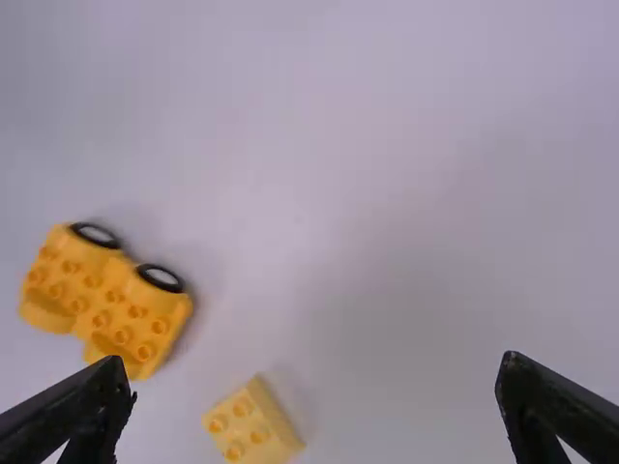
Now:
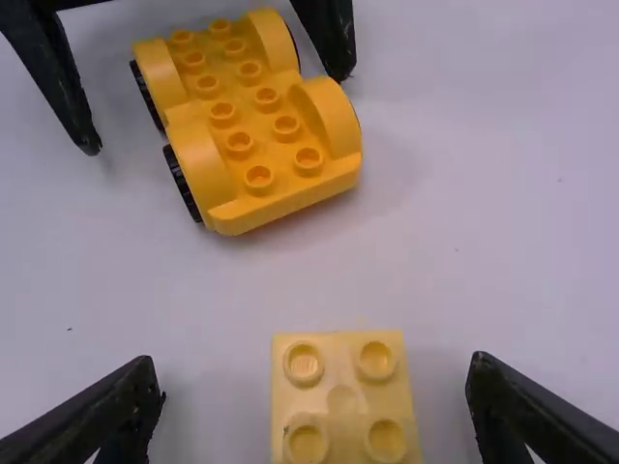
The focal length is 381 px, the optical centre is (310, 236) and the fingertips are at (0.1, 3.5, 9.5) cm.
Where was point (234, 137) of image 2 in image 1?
[117, 338]
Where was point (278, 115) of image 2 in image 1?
[126, 308]
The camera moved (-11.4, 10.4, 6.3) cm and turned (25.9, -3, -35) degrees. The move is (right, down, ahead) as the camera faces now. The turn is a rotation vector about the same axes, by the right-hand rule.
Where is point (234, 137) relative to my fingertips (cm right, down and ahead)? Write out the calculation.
Match in image 1: (117, 338)
Lens distortion: small
With the camera's turn undone = (117, 338) rotated by (-25.9, 3, 35) degrees = (30, 384)
Parallax in y = 384 - 137 = 247 px
Pixels from centre = 384 - 236 = 148 px
Depth = (focal length * move down - pixels from centre * move ahead) / parallax = (381 * 10.4 - 148 * 6.3) / 247 = (3962.4 - 932.4) / 247 = 3030 / 247 = 12.3 cm
Right of the camera = (x - centre x) * depth / focal length = (234 - 310) * 12.3 / 381 = -2.5 cm
Down from the camera = (y - centre y) * depth / focal length = (137 - 236) * 12.3 / 381 = -3.2 cm
Offset = (right, down, depth) - fingertips = (-2.5, -3.2, 12.3) - (0.1, 3.5, 9.5) = (-2.6, -6.7, 2.8) cm
Between the fingers? no
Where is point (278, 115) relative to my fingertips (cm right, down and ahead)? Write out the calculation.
Match in image 1: (126, 308)
Lens distortion: small
With the camera's turn undone = (126, 308) rotated by (-25.9, 3, 35) degrees = (65, 361)
Parallax in y = 361 - 115 = 246 px
Pixels from centre = 361 - 236 = 125 px
Depth = (focal length * move down - pixels from centre * move ahead) / parallax = (381 * 10.4 - 125 * 6.3) / 246 = (3962.4 - 787.5) / 246 = 3174.9 / 246 = 12.9 cm
Right of the camera = (x - centre x) * depth / focal length = (278 - 310) * 12.9 / 381 = -1.1 cm
Down from the camera = (y - centre y) * depth / focal length = (115 - 236) * 12.9 / 381 = -4.1 cm
Offset = (right, down, depth) - fingertips = (-1.1, -4.1, 12.9) - (0.1, 3.5, 9.5) = (-1.2, -7.6, 3.4) cm
Between the fingers? no
